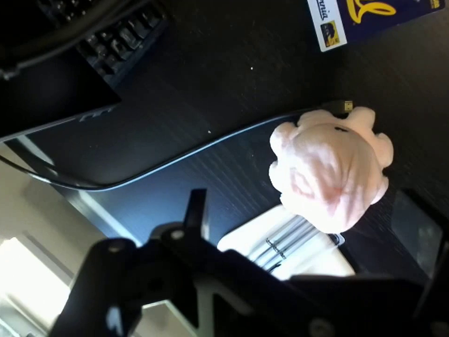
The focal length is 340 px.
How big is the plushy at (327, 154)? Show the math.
True size ≈ 13.9 cm
Opposite edges: (306, 113), (359, 218)
Size in the image = √((359 − 306)² + (218 − 113)²) = 118 px
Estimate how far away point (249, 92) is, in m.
0.46
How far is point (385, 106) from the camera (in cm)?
42.0
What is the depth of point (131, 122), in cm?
52.3
